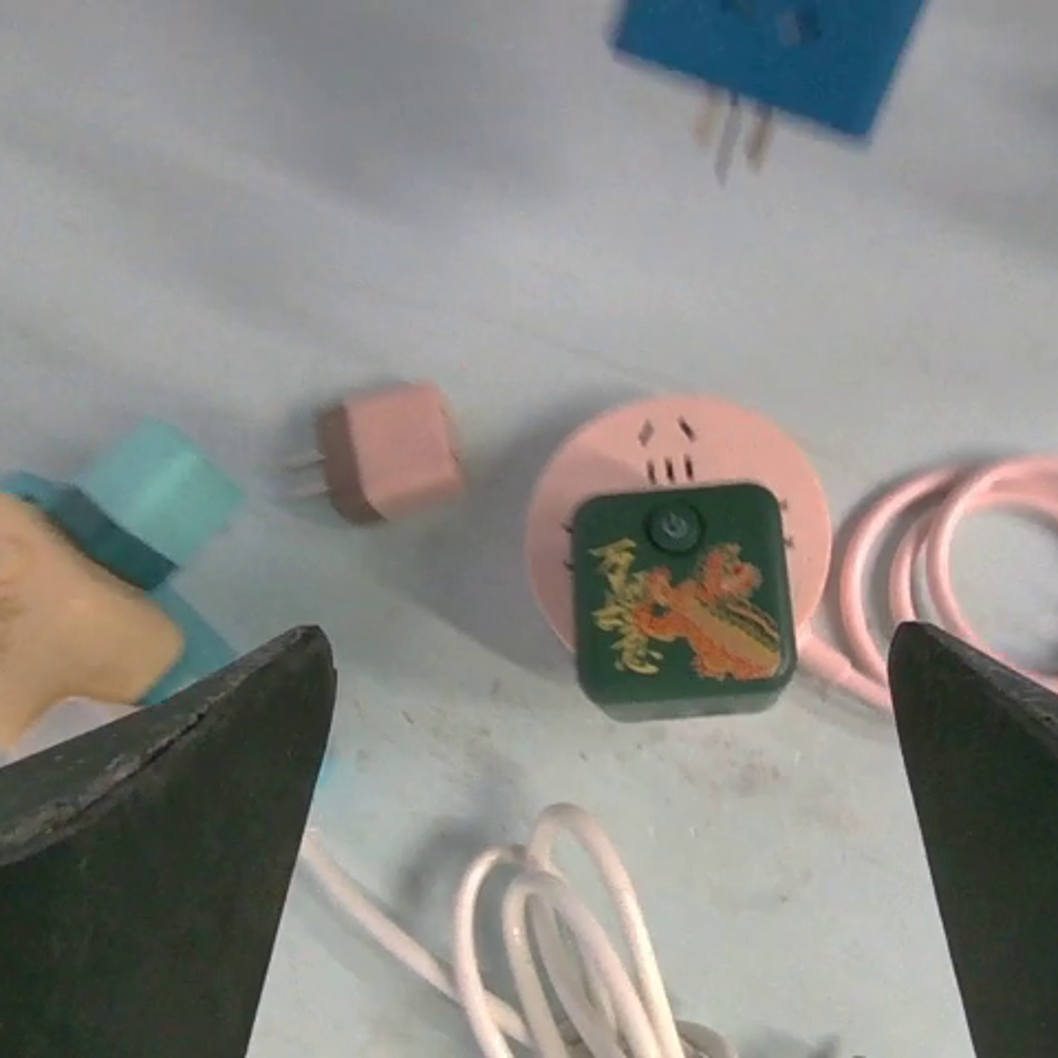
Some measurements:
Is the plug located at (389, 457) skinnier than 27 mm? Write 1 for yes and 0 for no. 0
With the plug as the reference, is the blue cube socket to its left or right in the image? right
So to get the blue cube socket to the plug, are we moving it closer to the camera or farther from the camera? farther
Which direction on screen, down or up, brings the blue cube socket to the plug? down
